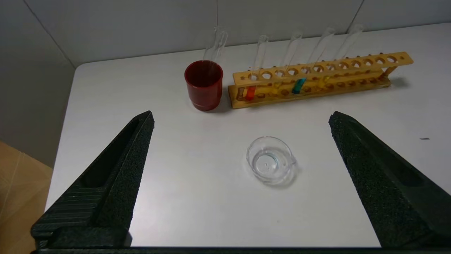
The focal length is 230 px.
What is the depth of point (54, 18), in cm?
51.0
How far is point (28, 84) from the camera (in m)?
0.657
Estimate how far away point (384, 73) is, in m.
0.555
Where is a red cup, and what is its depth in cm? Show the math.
Pixel: (204, 73)
Edge pixels: (203, 60), (203, 110)
Apparent size = 110 - 60 = 50 px
Real size ≈ 11.2 cm
Depth = focal length × real size / apparent size = 230 × 11.2 / 50 = 51.5 cm
